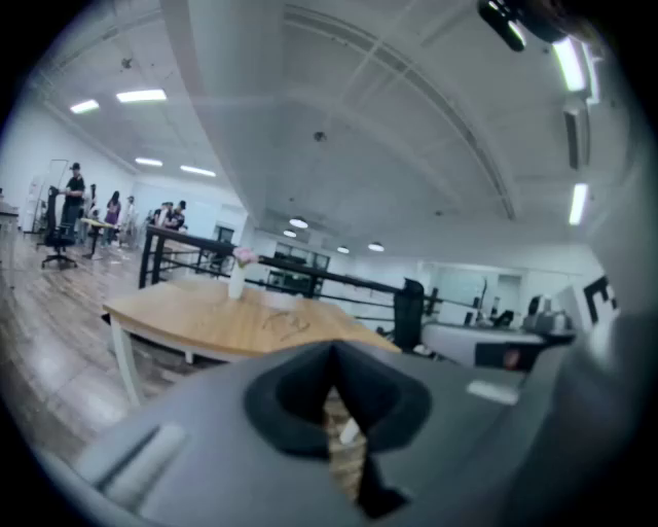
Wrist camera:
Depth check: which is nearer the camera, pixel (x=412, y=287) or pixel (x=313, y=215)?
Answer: Pixel (x=412, y=287)
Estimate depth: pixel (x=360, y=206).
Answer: 14.9 feet
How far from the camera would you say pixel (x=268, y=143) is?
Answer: 8.3 feet
